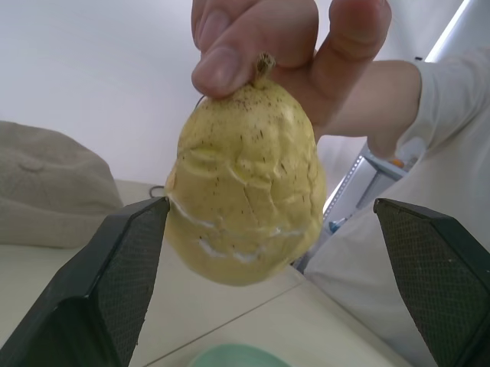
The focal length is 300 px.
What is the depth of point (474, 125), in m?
0.41
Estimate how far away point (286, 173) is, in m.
0.09
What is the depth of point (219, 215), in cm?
9.1
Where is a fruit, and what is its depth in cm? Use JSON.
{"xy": [246, 187], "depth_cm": 8.9}
